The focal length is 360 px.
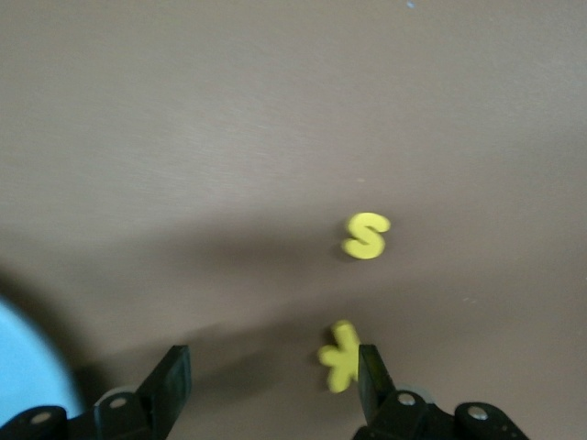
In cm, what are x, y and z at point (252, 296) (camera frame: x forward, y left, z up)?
(18.7, 2.3, -3.8)

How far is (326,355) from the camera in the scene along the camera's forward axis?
0.622 ft

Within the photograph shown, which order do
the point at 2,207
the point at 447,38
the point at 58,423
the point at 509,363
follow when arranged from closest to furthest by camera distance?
the point at 58,423 < the point at 2,207 < the point at 447,38 < the point at 509,363

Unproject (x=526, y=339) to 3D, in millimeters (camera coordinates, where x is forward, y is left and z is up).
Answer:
(212, -138, -70)

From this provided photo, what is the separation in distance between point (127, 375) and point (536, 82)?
0.273m

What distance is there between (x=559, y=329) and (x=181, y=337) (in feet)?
0.727

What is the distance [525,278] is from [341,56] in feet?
0.542

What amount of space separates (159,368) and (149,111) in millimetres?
118

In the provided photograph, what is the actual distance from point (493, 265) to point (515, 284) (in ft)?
0.061

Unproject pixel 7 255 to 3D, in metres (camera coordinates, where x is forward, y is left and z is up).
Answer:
(0.167, 0.137, -0.015)

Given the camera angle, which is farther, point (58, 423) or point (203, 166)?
point (203, 166)

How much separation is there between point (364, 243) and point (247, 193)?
6.7cm

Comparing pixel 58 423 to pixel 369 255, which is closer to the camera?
pixel 58 423

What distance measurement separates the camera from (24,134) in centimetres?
16.6

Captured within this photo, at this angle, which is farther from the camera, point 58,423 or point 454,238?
point 454,238

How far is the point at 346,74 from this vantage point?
18.5 centimetres

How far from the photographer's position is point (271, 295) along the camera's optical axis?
188mm

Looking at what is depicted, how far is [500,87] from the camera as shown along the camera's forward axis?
197 mm

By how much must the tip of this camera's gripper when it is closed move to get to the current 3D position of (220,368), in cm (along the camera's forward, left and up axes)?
(2.3, 3.0, -1.4)

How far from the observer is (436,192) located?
0.645ft

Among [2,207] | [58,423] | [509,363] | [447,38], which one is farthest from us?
[509,363]

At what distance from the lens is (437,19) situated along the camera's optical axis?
0.189 meters

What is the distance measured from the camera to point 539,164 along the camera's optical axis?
204 mm

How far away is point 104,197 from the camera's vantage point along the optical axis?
0.173 metres

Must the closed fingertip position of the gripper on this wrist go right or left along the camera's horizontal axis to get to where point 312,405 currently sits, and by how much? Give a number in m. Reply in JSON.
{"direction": "right", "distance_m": 0.019}

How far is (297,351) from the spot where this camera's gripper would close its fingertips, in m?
0.031

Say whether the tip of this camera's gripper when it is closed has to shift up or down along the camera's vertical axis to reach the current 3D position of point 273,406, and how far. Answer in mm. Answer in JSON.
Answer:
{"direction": "down", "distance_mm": 37}
